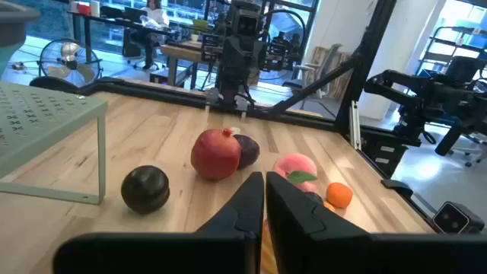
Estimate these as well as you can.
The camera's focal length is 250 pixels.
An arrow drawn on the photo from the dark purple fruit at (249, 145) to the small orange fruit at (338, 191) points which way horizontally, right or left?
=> right
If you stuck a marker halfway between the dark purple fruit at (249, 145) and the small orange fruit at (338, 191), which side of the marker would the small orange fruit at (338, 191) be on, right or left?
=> right
